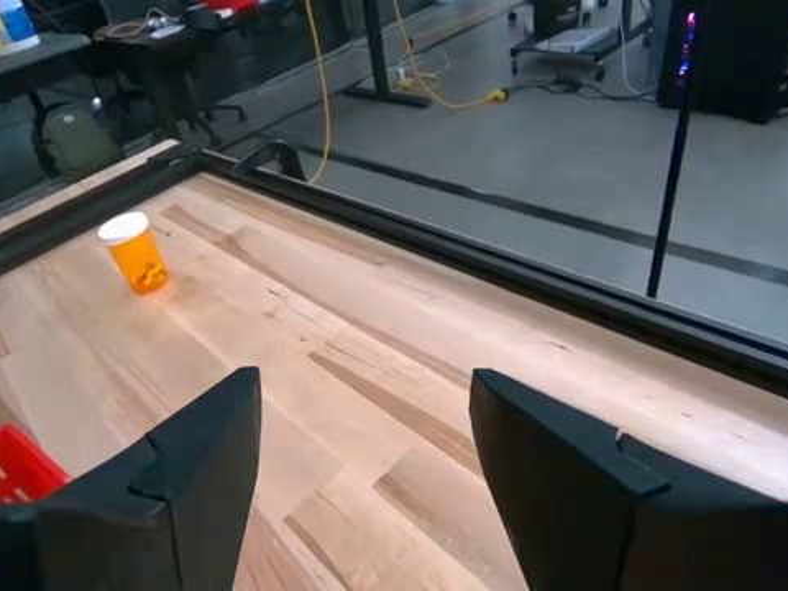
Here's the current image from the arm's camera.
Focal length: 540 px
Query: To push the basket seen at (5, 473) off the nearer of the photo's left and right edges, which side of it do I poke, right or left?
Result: right
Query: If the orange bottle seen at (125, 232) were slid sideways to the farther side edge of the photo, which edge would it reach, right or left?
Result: right
